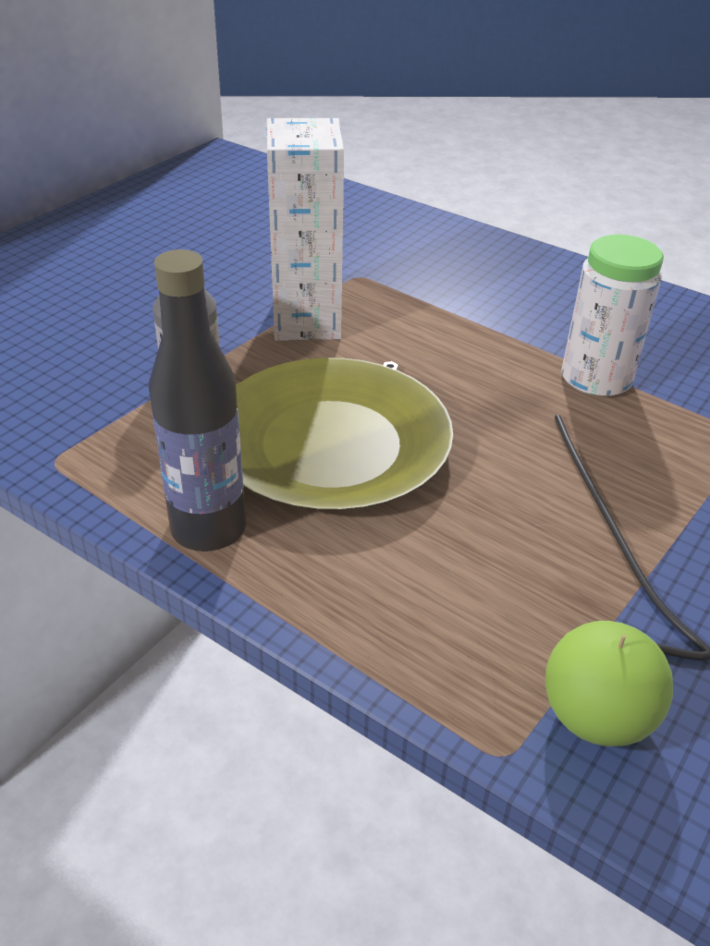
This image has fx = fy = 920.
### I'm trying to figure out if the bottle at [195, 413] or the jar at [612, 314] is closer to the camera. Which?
The bottle is nearer.

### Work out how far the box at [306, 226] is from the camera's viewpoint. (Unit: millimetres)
Around 852 mm.

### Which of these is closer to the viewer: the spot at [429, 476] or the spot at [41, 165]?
The spot at [429, 476], I think.

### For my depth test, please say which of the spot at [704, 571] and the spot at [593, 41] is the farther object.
The spot at [593, 41] lies farther out.

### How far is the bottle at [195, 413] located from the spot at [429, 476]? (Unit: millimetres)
Best guess: 214 mm.

